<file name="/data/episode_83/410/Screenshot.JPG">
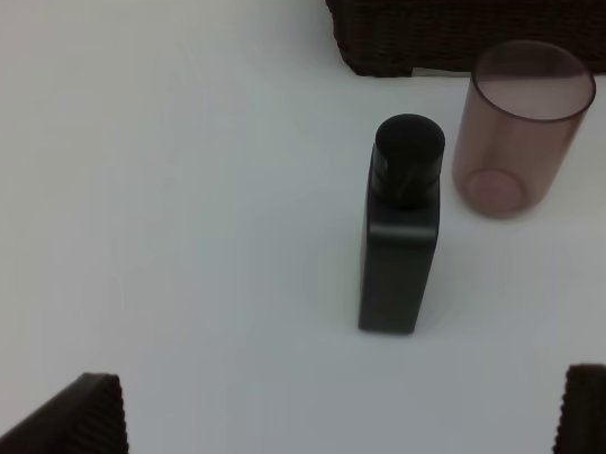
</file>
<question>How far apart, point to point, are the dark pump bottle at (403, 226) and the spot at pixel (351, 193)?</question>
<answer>135 mm.</answer>
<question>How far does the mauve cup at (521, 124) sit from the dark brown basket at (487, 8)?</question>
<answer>120 mm.</answer>
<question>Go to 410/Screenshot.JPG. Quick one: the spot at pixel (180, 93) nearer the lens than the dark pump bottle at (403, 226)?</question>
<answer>No.</answer>
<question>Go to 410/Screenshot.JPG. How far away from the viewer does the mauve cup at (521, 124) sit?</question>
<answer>358 mm.</answer>
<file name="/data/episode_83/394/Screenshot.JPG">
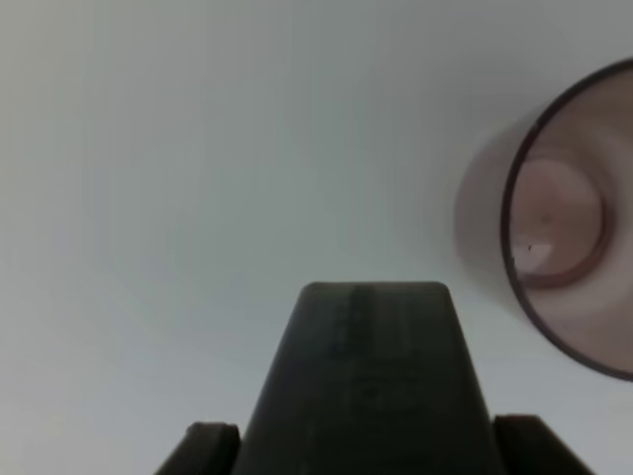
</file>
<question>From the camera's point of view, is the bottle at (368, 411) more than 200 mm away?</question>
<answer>No.</answer>
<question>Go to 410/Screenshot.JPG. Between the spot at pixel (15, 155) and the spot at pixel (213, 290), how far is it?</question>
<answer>174 mm.</answer>
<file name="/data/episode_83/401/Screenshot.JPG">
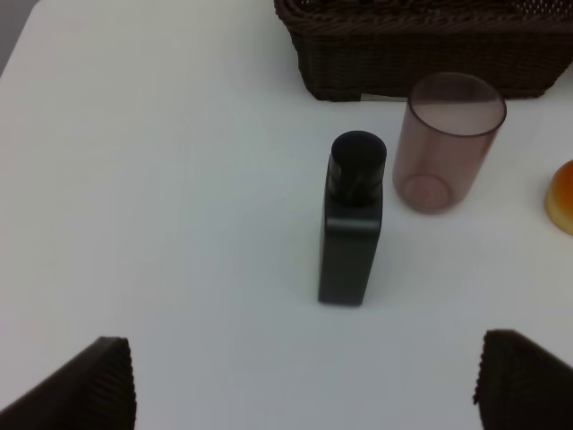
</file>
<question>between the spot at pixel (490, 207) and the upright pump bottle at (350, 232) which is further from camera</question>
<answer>The spot at pixel (490, 207).</answer>
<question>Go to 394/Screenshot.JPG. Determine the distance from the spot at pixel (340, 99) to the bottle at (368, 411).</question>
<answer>157 mm.</answer>
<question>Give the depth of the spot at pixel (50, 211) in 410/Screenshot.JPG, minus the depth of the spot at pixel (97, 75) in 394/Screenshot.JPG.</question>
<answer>187 mm.</answer>
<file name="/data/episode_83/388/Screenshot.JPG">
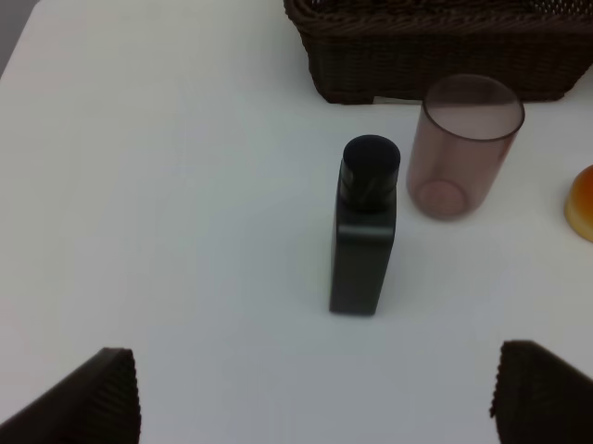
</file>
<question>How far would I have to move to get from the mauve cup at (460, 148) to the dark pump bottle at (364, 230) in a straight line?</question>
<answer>101 mm.</answer>
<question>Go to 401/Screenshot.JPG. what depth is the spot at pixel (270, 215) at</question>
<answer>432 mm.</answer>
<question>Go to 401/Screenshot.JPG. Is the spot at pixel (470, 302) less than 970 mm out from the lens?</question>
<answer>Yes.</answer>
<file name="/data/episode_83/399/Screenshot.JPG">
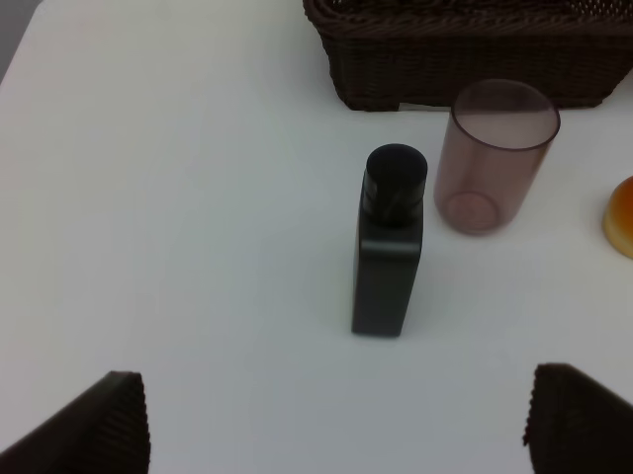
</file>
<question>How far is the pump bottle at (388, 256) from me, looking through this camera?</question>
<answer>315 mm.</answer>
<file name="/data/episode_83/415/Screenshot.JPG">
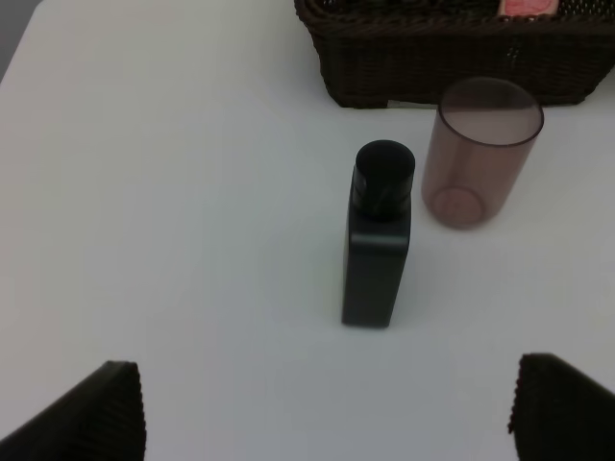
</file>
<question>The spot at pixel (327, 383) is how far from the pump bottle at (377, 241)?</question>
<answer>104 mm.</answer>
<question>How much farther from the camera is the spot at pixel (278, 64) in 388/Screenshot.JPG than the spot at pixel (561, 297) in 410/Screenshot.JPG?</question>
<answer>146 mm.</answer>
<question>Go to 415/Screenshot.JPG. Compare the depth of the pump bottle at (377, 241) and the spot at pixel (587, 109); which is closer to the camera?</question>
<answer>The pump bottle at (377, 241).</answer>
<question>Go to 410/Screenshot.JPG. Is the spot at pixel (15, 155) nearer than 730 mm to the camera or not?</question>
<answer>Yes.</answer>
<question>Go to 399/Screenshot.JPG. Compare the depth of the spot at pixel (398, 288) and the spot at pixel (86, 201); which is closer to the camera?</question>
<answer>The spot at pixel (398, 288).</answer>
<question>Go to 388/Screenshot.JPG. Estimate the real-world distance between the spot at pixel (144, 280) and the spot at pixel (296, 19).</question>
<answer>226 mm.</answer>
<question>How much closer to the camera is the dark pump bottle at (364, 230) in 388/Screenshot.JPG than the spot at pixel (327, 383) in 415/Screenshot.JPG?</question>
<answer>49 mm.</answer>
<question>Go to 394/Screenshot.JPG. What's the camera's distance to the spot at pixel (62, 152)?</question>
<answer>252 mm.</answer>
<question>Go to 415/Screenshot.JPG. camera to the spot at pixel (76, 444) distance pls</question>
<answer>91 mm.</answer>
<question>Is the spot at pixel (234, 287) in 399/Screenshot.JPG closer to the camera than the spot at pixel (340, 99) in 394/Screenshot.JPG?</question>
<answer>No.</answer>
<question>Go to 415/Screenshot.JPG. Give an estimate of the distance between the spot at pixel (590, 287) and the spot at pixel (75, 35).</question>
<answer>503 mm.</answer>
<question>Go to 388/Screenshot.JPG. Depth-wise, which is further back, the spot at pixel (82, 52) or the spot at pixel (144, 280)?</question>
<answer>The spot at pixel (82, 52).</answer>
